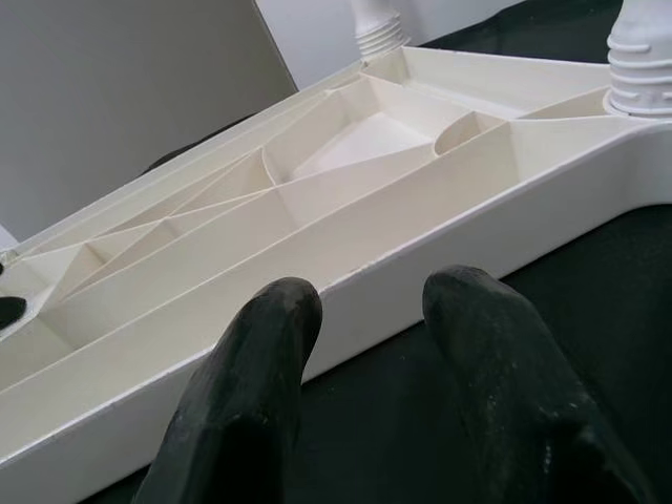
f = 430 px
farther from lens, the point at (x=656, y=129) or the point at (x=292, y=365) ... the point at (x=656, y=129)
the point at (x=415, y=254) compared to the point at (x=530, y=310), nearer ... the point at (x=530, y=310)
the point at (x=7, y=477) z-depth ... 13.4 centimeters
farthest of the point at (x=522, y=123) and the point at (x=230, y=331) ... the point at (x=522, y=123)
